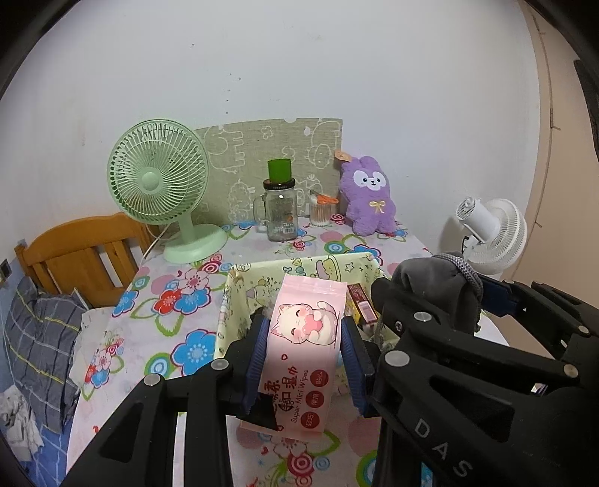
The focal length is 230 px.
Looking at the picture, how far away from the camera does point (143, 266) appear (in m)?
0.470

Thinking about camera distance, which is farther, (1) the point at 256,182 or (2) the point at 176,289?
(1) the point at 256,182

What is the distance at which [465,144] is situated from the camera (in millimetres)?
585

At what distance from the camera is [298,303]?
123mm

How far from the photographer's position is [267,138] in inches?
20.77

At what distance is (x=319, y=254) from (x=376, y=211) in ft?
0.598

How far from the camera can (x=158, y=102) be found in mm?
403

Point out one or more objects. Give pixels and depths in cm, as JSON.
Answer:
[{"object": "fabric basket", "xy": [239, 296], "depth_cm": 28.8}, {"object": "pink wipes pack", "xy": [299, 359], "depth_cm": 10.1}]

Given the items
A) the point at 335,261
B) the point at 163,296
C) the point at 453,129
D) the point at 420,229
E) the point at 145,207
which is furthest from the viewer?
the point at 420,229

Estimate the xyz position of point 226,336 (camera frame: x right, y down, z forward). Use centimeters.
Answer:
(-7.4, 7.3, 21.0)

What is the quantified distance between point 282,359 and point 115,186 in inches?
17.98

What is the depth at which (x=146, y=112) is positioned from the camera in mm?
409

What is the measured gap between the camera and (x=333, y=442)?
188 mm

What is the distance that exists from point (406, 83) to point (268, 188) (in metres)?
0.522

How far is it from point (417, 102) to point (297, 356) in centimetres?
74.2

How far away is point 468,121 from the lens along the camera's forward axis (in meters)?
0.535

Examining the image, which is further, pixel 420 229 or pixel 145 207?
pixel 420 229

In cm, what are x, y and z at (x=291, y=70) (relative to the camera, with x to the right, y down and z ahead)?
(-2.6, -47.9, 42.9)
